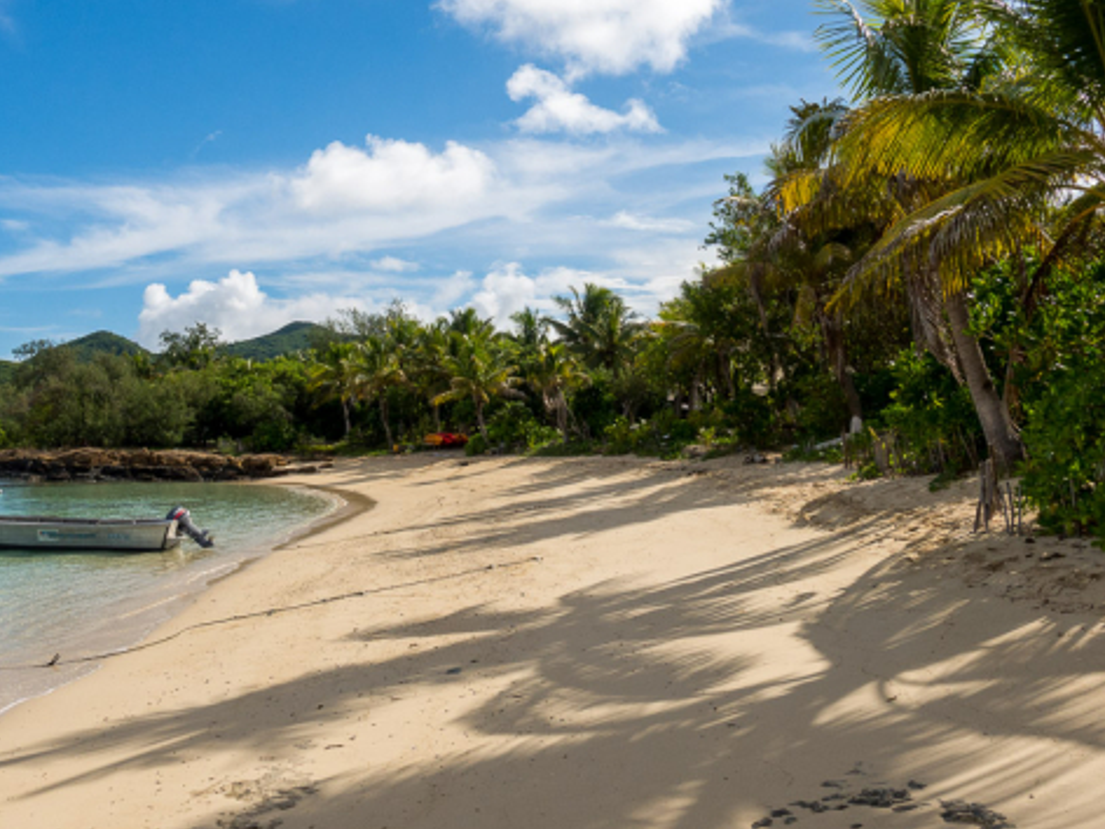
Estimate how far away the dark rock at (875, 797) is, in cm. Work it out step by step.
Opposite edges: (847, 799), (911, 799)
Physical span ≈ 25.5 cm
Span in pixels = 911 - 847 = 64 px
Focal length ≈ 840 px
Depth = focal length × physical span / span in pixels = 840 × 25.5 / 64 = 334.7 cm
